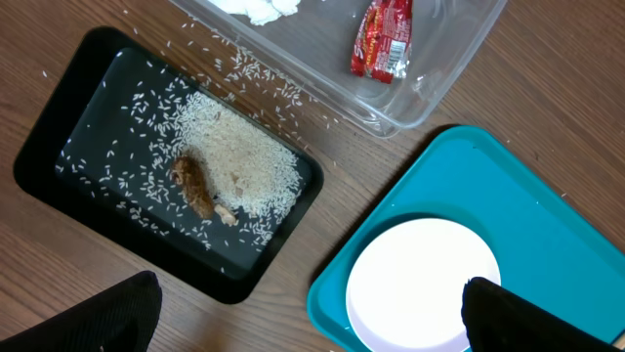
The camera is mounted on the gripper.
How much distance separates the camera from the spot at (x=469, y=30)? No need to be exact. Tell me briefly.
14in from the camera.
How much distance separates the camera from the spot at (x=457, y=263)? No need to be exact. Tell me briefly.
15in from the camera.
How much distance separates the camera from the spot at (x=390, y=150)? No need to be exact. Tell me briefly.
14in from the camera.
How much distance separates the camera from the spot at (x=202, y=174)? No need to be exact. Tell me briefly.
14in from the camera.
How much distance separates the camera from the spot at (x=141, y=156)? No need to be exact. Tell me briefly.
14in from the camera.
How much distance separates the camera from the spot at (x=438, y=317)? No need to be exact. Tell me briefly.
16in from the camera.
